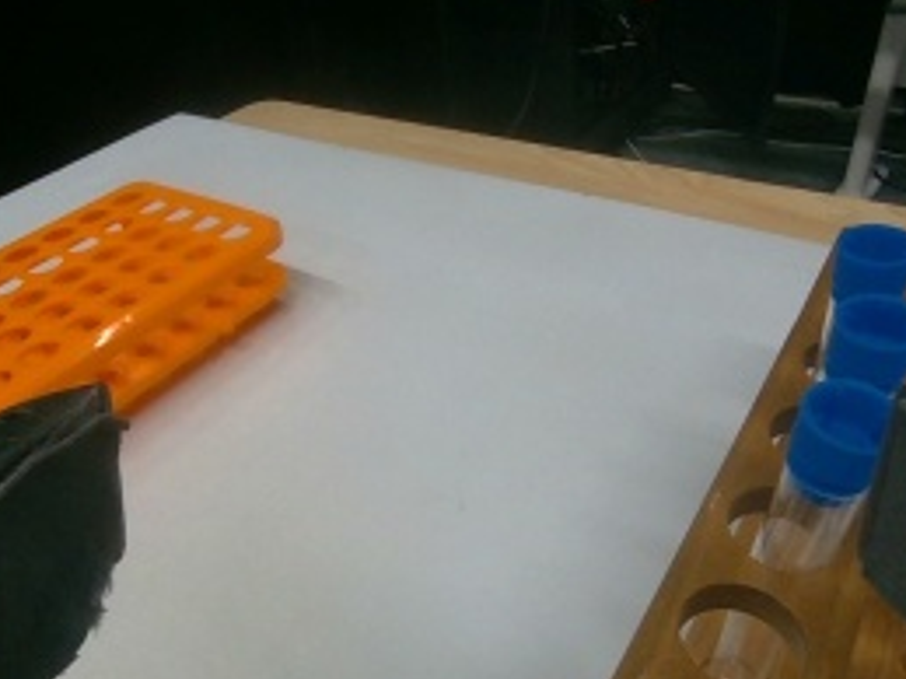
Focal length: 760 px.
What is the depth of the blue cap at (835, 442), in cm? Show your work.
True span: about 2.1 cm
Endpoints: (822, 497), (851, 381)
Apparent span = sqrt((851 - 822)^2 + (497 - 381)^2) = 120 px
Depth = focal length * true span / apparent span = 760 * 2.1 / 120 = 13.3 cm
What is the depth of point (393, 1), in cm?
152.5
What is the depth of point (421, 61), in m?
1.580
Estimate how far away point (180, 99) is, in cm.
142.7
